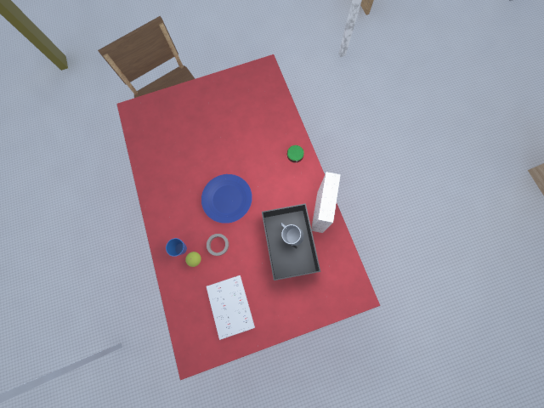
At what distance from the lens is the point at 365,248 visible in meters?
2.097

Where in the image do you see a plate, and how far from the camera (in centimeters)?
(226, 198), 135.9 centimeters

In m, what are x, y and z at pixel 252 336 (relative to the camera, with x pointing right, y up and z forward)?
(-0.084, -0.579, 1.202)

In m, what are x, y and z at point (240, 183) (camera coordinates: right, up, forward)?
(-0.154, 0.103, 1.364)

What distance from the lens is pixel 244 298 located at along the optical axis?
1227 millimetres

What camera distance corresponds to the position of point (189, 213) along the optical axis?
4.429 ft

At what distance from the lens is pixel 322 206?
1.056 meters

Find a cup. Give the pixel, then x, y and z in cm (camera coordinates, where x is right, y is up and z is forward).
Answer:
[176, 247], at (-45.5, -20.8, 130.6)

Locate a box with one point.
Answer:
(325,202)

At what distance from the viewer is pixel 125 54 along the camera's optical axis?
66.82 inches

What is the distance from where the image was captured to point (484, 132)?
2.303 m

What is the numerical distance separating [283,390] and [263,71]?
6.728ft

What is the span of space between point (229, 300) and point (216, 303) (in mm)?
58

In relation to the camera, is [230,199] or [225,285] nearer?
[225,285]

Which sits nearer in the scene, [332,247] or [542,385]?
[332,247]

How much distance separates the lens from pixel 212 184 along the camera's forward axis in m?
1.367

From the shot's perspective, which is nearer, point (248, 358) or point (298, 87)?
point (248, 358)

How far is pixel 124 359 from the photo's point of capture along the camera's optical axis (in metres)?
1.960

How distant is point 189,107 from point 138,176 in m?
0.458

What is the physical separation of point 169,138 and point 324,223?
0.938 meters
